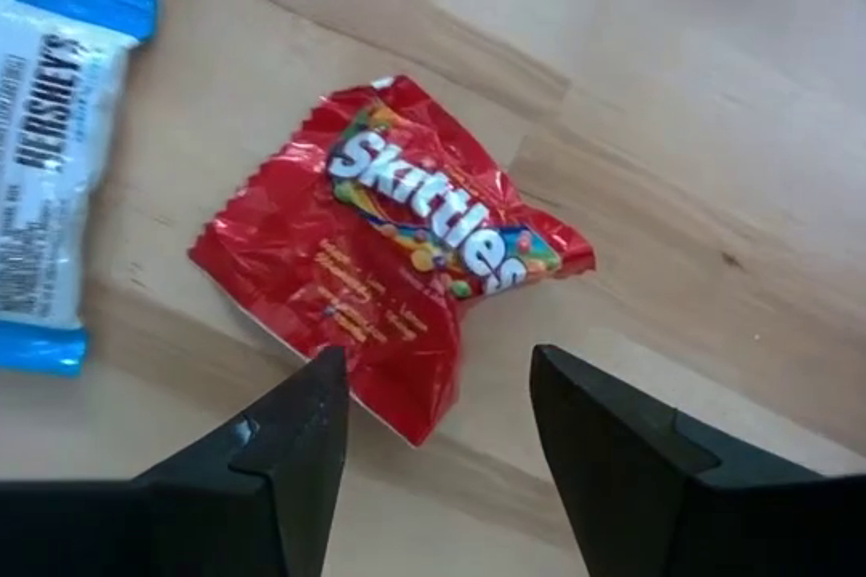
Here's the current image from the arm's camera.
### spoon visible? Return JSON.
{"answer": false}

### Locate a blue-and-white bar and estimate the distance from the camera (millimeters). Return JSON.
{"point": [32, 169], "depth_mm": 113}

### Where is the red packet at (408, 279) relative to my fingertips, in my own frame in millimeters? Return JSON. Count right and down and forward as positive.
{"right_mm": -10, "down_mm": -15, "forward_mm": 17}

